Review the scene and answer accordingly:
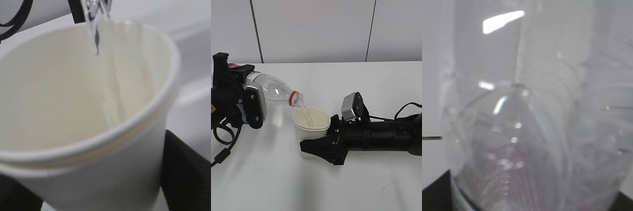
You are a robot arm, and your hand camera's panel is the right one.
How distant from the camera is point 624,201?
0.240ft

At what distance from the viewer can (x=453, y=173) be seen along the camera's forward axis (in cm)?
8.8

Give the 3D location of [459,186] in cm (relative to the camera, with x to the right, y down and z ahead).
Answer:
(-2.4, 2.9, 7.8)

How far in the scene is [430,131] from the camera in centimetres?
39.4

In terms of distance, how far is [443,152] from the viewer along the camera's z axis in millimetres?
399

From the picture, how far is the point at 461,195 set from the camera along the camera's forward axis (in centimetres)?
7.5

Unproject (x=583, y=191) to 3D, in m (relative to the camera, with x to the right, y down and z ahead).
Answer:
(0.021, 0.032, 0.084)

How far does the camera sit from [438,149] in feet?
1.306

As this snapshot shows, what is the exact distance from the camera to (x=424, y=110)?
1.283 ft

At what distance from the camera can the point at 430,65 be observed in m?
0.392

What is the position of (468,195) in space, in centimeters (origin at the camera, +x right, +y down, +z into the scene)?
(-2.3, 3.6, 8.7)

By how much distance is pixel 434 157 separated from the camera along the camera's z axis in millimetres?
397
